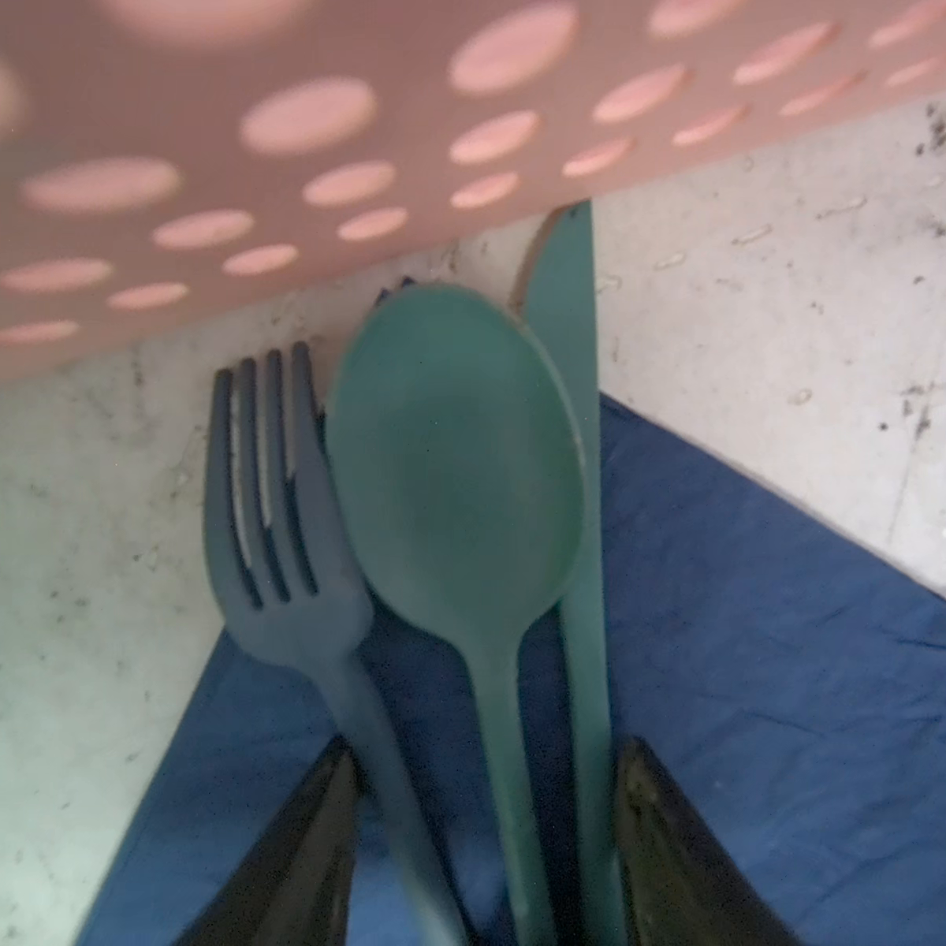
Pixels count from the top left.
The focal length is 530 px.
### In a top-to-bottom list of what's in the photo, would the knife seen at 559,307 be placed ahead of the fork seen at 285,576?
yes

### If rows were numbered upward starting from the bottom edge, which of the knife seen at 559,307 or the fork seen at 285,576 would be in a higher-numbered row?
the knife

### From the camera's view, does putting your hand on the right side of the fork seen at 285,576 and pushing move the fork seen at 285,576 toward the knife seen at 559,307?
no

### After a horizontal flip of the picture, which one should I tell a viewer is the rightmost, the fork seen at 285,576 or the knife seen at 559,307?
the fork

